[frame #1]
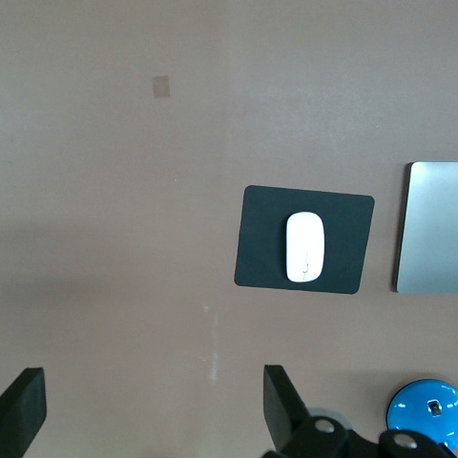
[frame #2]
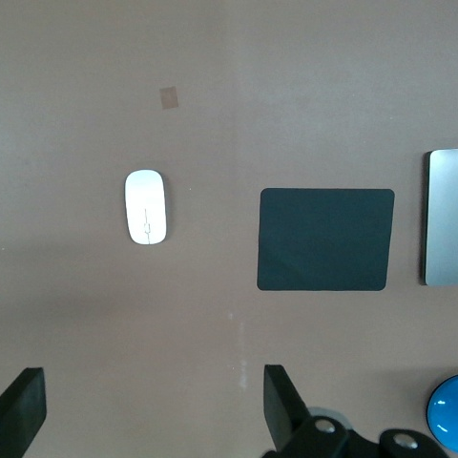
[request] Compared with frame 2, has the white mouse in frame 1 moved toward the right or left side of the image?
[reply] right
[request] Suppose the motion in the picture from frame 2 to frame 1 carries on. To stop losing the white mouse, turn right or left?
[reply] right
